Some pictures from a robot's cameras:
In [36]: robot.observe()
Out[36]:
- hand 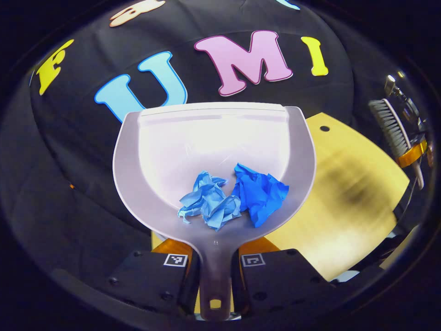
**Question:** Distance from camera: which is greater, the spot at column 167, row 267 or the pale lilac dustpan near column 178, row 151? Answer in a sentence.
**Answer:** Between the spot at column 167, row 267 and the pale lilac dustpan near column 178, row 151, the object deeper in the scene is the pale lilac dustpan near column 178, row 151.

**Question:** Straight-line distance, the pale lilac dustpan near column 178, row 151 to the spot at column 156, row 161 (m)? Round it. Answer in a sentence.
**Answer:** The spot at column 156, row 161 lies at a distance from the pale lilac dustpan near column 178, row 151 of about 0.03 m.

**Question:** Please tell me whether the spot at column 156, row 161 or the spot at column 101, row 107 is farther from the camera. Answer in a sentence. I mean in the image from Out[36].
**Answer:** Of the pair the spot at column 156, row 161 and the spot at column 101, row 107, the one farther out is the spot at column 101, row 107.

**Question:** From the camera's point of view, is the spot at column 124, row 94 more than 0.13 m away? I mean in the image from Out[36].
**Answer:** Yes

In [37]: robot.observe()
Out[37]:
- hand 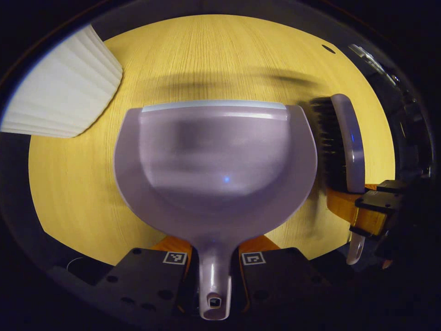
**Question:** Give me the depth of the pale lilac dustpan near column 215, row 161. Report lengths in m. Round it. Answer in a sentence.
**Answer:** The distance between the lens and the pale lilac dustpan near column 215, row 161 is 0.16 m.

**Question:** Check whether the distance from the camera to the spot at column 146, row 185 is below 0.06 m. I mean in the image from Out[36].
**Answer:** No

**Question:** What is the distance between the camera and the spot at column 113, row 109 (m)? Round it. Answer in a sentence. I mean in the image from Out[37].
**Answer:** Seen from the camera, the spot at column 113, row 109 lies at a depth of 0.17 m.

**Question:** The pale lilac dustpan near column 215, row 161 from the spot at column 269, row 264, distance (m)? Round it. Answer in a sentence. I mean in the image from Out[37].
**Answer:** The Euclidean distance from the pale lilac dustpan near column 215, row 161 to the spot at column 269, row 264 measures 0.12 m.

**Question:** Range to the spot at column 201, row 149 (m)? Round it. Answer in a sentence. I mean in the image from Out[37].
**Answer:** From the lens, the spot at column 201, row 149 is about 0.16 m away.

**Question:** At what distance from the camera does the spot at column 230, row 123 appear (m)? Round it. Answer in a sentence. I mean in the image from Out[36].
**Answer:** The spot at column 230, row 123 appears at a camera distance of 0.15 m.

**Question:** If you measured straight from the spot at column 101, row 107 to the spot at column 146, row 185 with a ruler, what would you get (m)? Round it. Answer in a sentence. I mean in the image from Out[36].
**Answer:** The estimated distance from the spot at column 146, row 185 to the spot at column 101, row 107 is 0.40 m.

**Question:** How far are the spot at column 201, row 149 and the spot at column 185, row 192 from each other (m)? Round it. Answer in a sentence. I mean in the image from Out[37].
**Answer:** The vector from the spot at column 201, row 149 to the spot at column 185, row 192 has a length of 0.06 m.

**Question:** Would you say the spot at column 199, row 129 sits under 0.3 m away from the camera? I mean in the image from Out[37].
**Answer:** Yes

